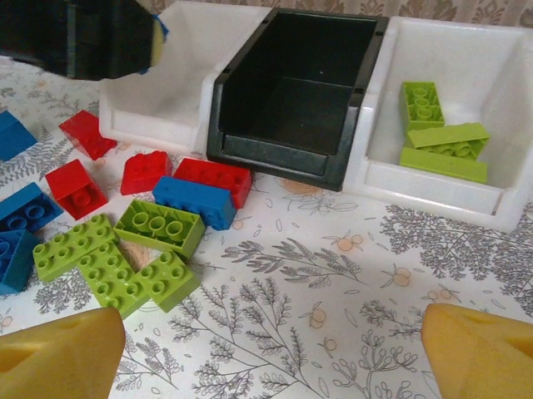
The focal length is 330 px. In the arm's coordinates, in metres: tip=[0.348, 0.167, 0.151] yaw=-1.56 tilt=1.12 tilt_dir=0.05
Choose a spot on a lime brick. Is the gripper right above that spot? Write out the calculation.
Lime brick: pixel (56, 257)
Spot straight below the gripper: (293, 395)
Gap right in the image ≈ -0.186 m
Gap up in the image ≈ 0.101 m
Image right, in the arm's axes = (cos(yaw), sin(yaw)) = (cos(-1.56), sin(-1.56)) = (0.011, -1.000)
Image up, in the arm's axes = (-sin(yaw), cos(yaw)) = (1.000, 0.011)
Move = gap right × image right + gap up × image up = -0.186 × (0.011, -1.000) + 0.101 × (1.000, 0.011) = (0.099, 0.187) m
Goal = tip + move = (0.348, 0.167) + (0.099, 0.187) = (0.447, 0.354) m
Length of the move = √(0.099² + 0.187²) = 0.212 m
Lined up (within 0.02 m)? 0.212 ≥ 0.02, so no
